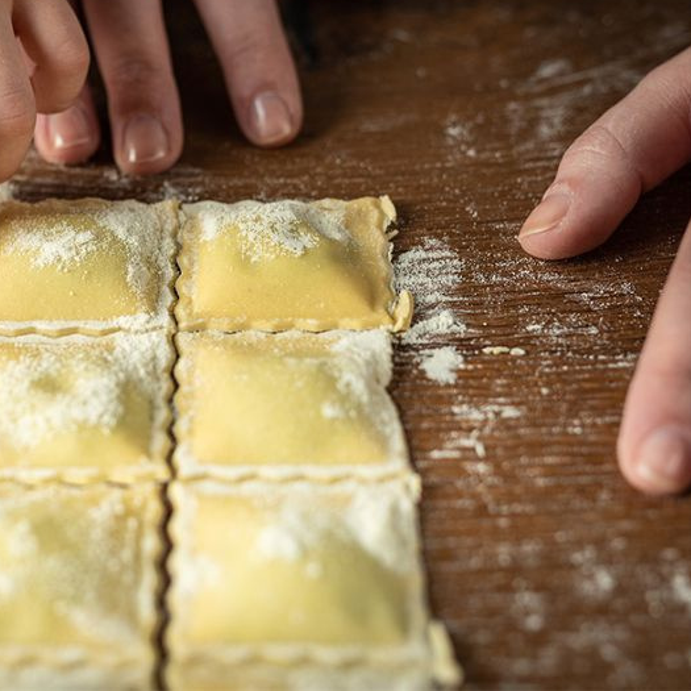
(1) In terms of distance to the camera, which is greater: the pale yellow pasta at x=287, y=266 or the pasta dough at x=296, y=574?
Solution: The pale yellow pasta.
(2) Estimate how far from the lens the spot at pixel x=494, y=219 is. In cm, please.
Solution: Roughly 41.3 centimeters.
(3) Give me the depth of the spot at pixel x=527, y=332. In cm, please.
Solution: Roughly 38.5 centimeters.
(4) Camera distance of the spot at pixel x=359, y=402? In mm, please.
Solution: Roughly 368 millimeters.
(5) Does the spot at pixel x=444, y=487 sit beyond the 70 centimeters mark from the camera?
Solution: No.
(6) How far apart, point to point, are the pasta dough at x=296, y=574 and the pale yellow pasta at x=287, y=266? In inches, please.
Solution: Roughly 3.3 inches.
